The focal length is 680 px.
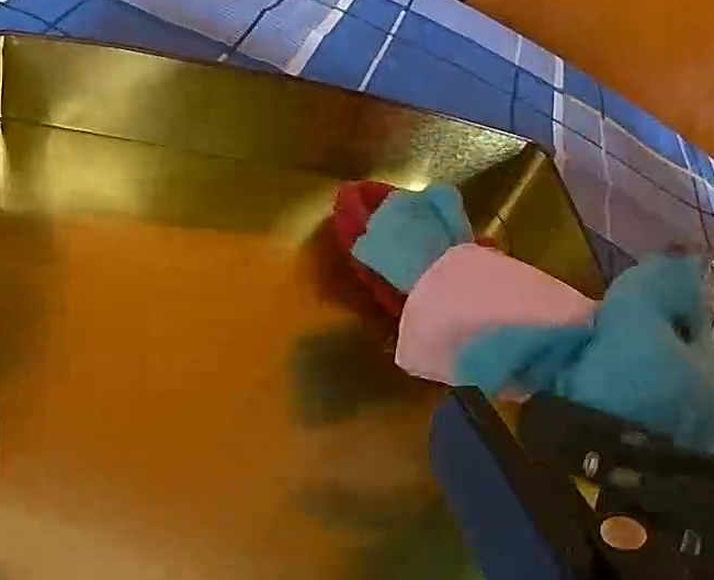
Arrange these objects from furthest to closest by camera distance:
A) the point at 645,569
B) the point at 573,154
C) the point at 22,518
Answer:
the point at 573,154 > the point at 22,518 > the point at 645,569

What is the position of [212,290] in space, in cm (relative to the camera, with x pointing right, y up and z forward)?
(-5.8, 0.0, 26.8)

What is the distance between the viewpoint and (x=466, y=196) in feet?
1.150

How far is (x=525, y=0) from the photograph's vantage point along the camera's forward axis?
0.530m

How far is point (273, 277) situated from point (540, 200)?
0.139 metres

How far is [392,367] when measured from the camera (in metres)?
0.279

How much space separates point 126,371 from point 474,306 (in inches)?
4.86

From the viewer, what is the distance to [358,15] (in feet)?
1.459

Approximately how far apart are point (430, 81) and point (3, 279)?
296mm

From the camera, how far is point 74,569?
0.605ft

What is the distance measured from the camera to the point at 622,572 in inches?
2.95

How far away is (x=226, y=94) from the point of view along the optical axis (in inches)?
11.39

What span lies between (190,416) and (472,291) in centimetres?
10.6

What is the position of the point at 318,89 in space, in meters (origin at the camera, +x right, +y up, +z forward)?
(-0.016, 0.090, 0.295)

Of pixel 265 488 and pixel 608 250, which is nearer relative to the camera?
pixel 265 488

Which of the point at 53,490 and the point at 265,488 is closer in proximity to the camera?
the point at 53,490

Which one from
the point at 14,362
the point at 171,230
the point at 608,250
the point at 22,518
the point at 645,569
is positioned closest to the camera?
the point at 645,569

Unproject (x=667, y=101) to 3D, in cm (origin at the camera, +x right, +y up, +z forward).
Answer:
(29.1, 15.9, 55.5)

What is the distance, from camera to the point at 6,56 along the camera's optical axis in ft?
0.815

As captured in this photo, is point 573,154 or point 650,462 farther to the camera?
point 573,154

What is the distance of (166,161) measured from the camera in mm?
300

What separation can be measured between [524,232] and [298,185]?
11.7 centimetres

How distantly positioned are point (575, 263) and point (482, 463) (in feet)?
0.708
